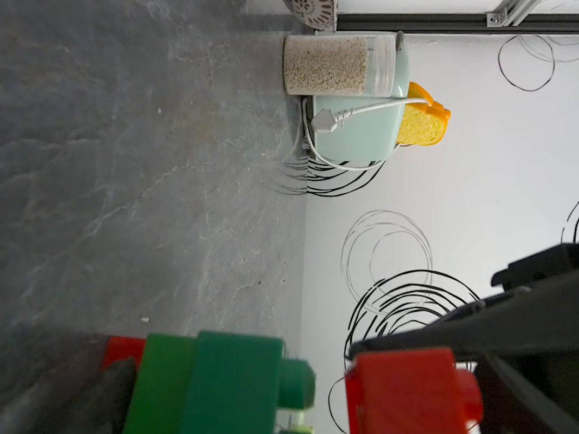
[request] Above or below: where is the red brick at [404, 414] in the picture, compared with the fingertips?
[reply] Below.
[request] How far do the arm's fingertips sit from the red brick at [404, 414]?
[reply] Approximately 3.5 cm.
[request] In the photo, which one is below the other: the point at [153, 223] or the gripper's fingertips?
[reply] The gripper's fingertips.
